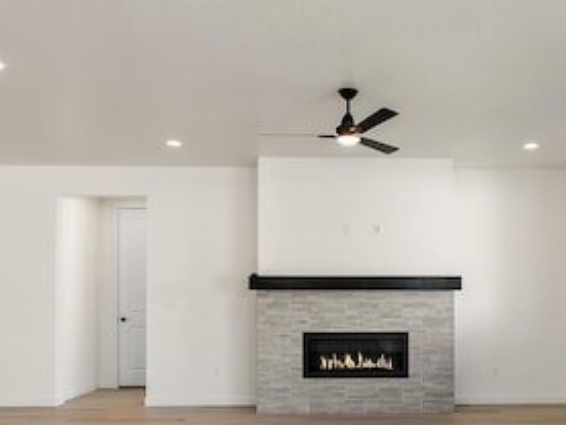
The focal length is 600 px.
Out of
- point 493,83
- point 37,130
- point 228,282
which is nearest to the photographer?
point 493,83

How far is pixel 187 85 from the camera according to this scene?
14.1ft

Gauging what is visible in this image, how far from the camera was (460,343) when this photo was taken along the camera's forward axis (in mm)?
6340

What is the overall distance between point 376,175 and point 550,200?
2034 millimetres

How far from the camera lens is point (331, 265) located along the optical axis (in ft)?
20.5

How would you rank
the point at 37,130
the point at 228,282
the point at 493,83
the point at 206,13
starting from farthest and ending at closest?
the point at 228,282 > the point at 37,130 > the point at 493,83 > the point at 206,13

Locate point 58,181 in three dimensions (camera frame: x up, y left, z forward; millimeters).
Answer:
(293, 2391, 7172)

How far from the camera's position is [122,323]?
817cm

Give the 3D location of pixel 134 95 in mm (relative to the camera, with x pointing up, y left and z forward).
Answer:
(795, 998, 4567)

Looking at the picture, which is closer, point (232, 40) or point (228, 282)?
point (232, 40)

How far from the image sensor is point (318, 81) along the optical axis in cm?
406

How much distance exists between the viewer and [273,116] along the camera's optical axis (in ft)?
16.1

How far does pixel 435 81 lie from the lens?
3957mm

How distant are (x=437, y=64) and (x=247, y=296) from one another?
3838 mm

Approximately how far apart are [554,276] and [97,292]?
567 centimetres

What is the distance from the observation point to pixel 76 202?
763 cm

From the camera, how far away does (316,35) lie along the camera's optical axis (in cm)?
338

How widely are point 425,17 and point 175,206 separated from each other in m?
4.45

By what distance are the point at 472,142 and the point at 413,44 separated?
240 cm

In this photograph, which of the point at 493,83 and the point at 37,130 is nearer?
the point at 493,83

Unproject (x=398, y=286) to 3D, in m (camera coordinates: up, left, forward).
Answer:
(-0.76, -1.20, 5.96)

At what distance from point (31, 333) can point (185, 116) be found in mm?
3454

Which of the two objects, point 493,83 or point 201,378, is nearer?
point 493,83
